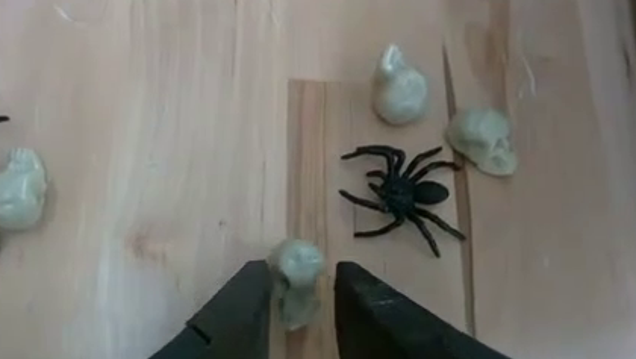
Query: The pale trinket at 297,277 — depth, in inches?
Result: 4.2 in
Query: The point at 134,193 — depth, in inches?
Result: 4.5 in
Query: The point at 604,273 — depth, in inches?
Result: 5.1 in
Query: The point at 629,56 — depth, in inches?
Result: 6.1 in
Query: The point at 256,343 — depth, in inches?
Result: 3.0 in
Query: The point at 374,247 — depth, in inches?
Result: 4.8 in
